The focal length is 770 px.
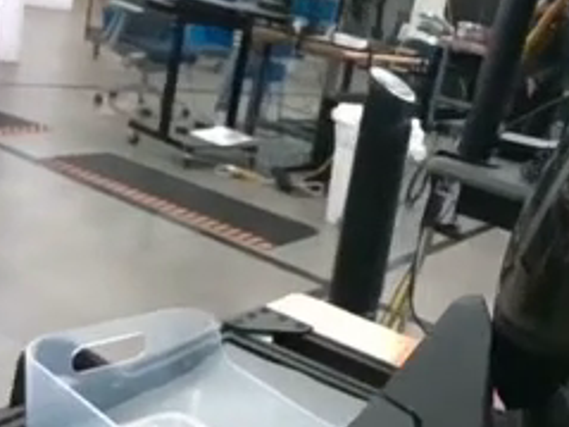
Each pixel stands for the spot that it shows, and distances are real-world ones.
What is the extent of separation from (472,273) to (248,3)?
217.9 cm

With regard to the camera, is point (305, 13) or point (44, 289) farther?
point (305, 13)

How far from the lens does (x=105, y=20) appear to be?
19.648ft

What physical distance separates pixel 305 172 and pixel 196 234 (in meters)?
1.255

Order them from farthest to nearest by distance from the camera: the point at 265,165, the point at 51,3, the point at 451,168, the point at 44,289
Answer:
the point at 51,3
the point at 265,165
the point at 44,289
the point at 451,168

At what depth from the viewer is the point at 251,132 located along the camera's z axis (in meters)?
5.139

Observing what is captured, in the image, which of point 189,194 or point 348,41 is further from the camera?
point 348,41

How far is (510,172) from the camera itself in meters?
1.010

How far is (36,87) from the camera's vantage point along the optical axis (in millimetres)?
5871

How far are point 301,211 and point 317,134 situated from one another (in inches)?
30.54

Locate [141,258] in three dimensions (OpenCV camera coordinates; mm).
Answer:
(-562, 182, 3319)

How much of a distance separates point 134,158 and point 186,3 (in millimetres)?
961

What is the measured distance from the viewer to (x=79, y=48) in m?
6.125

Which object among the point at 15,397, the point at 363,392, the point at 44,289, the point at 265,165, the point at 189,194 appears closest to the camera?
the point at 15,397

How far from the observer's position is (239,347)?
2.270 ft

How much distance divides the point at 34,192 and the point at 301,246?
126.4 centimetres

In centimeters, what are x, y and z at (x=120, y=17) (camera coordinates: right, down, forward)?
(-114.3, -140.4, 580.5)

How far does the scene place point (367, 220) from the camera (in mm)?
2045

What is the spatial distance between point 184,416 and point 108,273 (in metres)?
2.584

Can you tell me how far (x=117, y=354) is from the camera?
0.574m

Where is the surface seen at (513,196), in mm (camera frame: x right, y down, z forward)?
(290, -21, 950)

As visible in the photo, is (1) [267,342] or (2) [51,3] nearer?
(1) [267,342]

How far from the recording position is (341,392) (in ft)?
2.131
